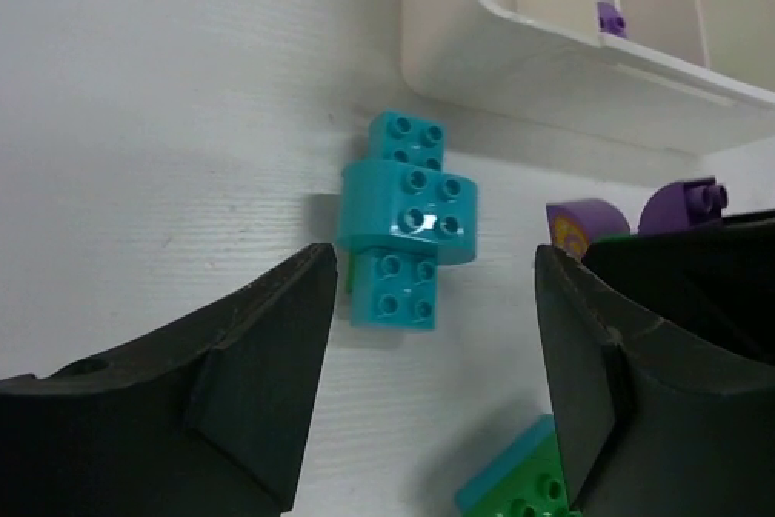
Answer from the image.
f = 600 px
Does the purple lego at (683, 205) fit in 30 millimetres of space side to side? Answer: Yes.
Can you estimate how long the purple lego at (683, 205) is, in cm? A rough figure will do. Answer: Approximately 3 centimetres.
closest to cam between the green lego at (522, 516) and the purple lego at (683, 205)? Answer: The purple lego is in front.
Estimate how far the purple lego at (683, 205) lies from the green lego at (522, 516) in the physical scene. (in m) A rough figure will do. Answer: That's roughly 0.14 metres.
